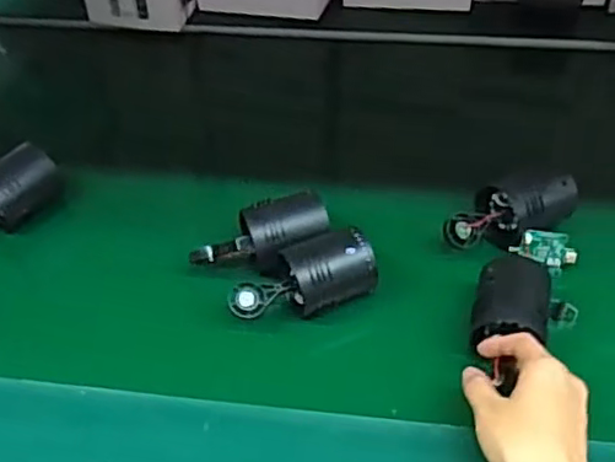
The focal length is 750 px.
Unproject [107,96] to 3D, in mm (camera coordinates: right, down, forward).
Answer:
(-263, -170, 1012)

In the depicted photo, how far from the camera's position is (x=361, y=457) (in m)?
0.489

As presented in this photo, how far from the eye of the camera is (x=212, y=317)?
2.191 ft

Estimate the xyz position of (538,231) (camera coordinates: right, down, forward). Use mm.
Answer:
(191, 4, 623)

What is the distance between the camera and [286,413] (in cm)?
52.1

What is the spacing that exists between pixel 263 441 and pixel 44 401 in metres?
0.167

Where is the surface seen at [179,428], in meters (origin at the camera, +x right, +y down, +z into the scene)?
(-0.092, 0.144, 0.524)

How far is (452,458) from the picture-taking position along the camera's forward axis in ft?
1.564

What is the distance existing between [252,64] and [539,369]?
0.649 metres

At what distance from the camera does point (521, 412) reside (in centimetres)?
44.0

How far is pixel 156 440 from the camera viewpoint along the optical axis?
1.699 ft

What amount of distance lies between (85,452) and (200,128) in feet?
1.938

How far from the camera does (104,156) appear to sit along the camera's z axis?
1.068 meters

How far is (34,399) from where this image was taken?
1.774 feet

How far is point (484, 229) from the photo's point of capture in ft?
2.089
